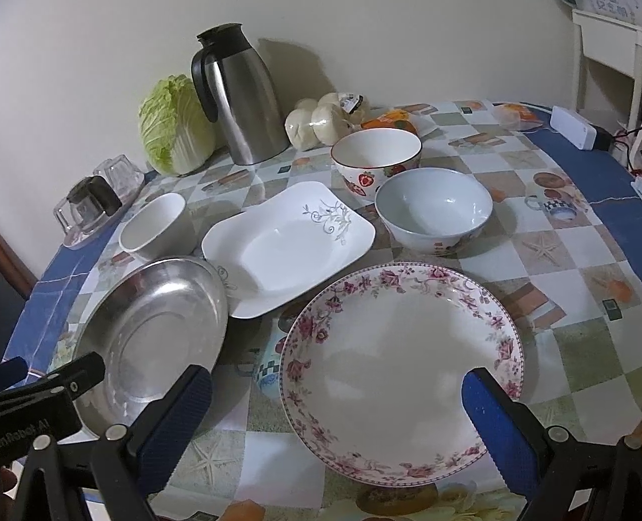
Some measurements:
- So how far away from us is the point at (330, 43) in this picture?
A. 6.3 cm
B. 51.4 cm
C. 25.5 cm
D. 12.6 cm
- B. 51.4 cm
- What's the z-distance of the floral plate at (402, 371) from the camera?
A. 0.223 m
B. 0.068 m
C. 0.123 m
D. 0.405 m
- A. 0.223 m
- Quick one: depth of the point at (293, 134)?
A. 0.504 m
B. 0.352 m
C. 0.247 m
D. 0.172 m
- A. 0.504 m
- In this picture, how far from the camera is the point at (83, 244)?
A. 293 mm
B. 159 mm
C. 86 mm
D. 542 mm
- D. 542 mm
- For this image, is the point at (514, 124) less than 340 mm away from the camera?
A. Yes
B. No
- B. No
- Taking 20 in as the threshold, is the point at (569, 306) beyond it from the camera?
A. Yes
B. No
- B. No
